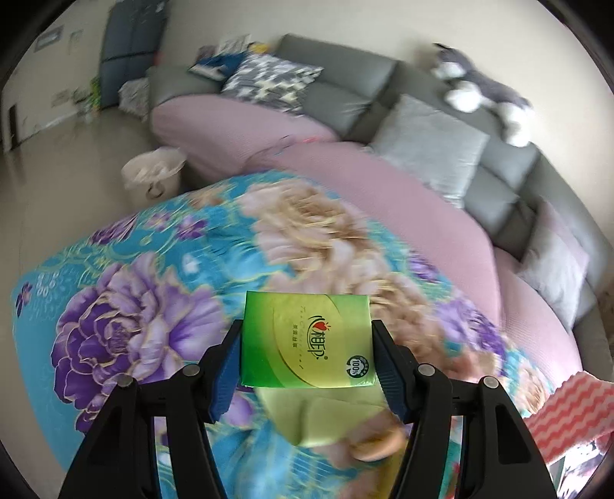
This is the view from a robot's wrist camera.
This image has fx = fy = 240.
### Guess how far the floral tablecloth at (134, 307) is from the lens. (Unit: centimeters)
19.5

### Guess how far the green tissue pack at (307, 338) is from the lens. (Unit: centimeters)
10.4

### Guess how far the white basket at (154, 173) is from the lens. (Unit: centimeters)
68.8

